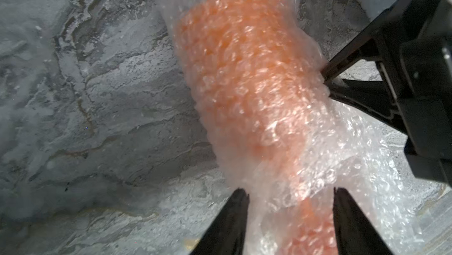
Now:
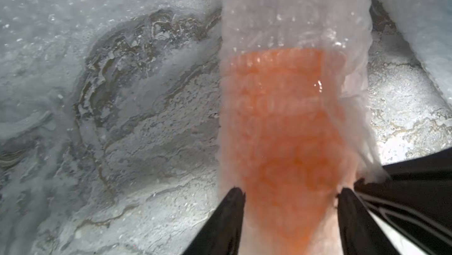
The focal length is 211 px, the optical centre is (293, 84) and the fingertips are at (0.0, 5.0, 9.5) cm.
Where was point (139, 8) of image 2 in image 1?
out of view
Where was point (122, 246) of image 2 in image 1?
[100, 176]
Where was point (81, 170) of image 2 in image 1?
[58, 101]
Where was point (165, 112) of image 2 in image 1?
[153, 52]
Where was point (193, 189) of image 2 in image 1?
[177, 123]
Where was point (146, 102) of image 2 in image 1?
[133, 41]
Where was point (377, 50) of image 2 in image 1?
[342, 18]
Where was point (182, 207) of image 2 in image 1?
[165, 139]
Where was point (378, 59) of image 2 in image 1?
[342, 25]
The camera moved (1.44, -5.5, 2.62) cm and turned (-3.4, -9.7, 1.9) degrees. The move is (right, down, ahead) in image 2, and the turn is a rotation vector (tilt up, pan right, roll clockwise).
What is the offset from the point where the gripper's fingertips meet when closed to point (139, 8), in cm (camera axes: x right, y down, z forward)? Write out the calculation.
Match in image 1: out of view, so can't triangulate
Depth by eye ≈ 17.9 cm
Right of the camera ≈ -13.1 cm
Down from the camera ≈ -6.0 cm
From the fingertips = (right, down, depth) - fingertips = (-13.1, -6.0, 17.9) - (0.0, 5.0, 9.5) = (-13.1, -11.0, 8.4) cm
Is that point where the fingertips would close? no
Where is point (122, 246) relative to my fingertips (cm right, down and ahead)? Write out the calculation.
Match in image 1: (100, 176)
Lens distortion: small
With the camera's turn undone = (100, 176) rotated by (3.4, 9.7, -1.9) degrees = (163, 156)
Shift in y = 156 - 246 = -90 px
Pixels from centre = 156 - 84 = 72 px
Depth = (focal length · move down - pixels from centre · move ahead) / shift = (211 · (-5.5) - 72 · 2.62) / (-90) = (-1160.5 - 188.64) / (-90) = -1349.14 / (-90) = 15.0 cm
Right of the camera ≈ -12.1 cm
Down from the camera ≈ 10.8 cm
From the fingertips = (right, down, depth) - fingertips = (-12.1, 10.8, 15.0) - (0.0, 5.0, 9.5) = (-12.1, 5.8, 5.5) cm
Is that point where the fingertips would close? no
